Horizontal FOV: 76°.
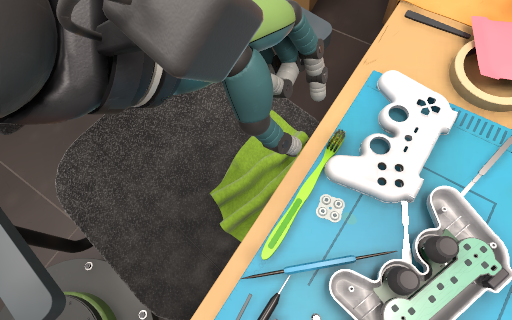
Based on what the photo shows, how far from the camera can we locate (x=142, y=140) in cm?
72.7

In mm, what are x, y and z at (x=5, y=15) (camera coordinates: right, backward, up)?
(-78, -103, 45)

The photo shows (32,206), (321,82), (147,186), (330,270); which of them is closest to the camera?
(321,82)

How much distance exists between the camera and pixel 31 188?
48.88 inches

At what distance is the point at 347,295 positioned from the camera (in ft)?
1.01

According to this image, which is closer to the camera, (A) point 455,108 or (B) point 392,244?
(B) point 392,244

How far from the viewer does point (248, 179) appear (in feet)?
2.08

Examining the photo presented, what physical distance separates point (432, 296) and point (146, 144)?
608 mm

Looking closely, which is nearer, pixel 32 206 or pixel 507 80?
pixel 507 80

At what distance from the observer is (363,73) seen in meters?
0.41

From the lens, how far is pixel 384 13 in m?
1.39

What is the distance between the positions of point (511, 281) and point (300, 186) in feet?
0.69

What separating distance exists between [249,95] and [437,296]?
237 millimetres

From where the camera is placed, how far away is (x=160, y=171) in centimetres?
69.4

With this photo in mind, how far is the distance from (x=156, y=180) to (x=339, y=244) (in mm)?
463

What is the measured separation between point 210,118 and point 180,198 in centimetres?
18.9

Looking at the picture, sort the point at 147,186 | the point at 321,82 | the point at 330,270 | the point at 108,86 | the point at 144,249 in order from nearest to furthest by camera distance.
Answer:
the point at 108,86, the point at 321,82, the point at 330,270, the point at 144,249, the point at 147,186

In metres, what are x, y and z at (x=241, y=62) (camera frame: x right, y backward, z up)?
(-0.008, -0.187, 0.056)

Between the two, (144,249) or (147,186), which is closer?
(144,249)

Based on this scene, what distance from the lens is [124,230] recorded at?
65.2cm

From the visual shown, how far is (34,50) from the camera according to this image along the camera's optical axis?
11.5cm

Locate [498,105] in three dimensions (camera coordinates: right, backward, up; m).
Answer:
(0.264, -0.358, 0.059)

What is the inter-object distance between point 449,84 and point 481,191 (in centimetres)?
13.3
